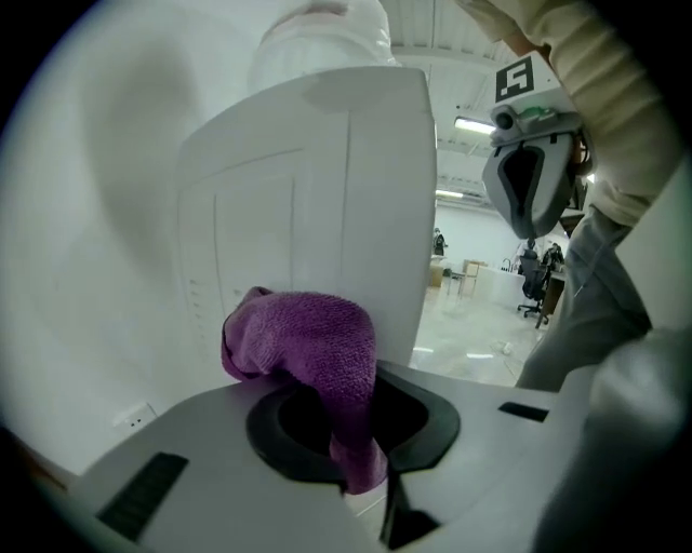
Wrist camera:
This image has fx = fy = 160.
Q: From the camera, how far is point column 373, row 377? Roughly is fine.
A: Its depth is about 8cm.
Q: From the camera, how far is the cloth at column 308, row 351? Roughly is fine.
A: Its depth is about 7cm.
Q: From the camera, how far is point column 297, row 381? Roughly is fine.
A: Its depth is about 7cm.
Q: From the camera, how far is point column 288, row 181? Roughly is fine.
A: Its depth is about 10cm.
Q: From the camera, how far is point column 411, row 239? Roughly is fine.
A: Its depth is about 9cm.
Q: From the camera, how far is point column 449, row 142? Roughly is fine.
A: Its depth is about 243cm.
